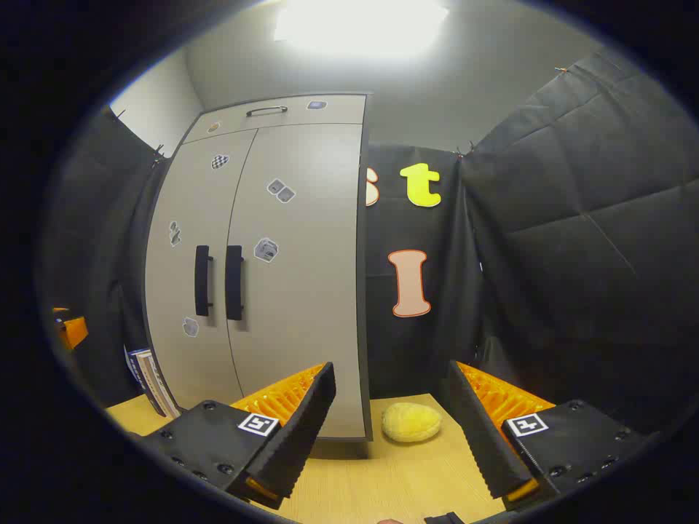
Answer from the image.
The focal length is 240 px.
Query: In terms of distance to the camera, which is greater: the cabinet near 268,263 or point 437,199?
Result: Point 437,199
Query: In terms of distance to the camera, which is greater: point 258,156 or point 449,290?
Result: Point 449,290
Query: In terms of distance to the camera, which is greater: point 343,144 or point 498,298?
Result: Point 498,298
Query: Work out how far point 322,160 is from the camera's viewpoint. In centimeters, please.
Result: Approx. 44.3 centimeters
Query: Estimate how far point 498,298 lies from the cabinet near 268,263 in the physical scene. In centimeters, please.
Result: Approx. 81.1 centimeters
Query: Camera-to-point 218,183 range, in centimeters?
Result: Approx. 43.5 centimeters
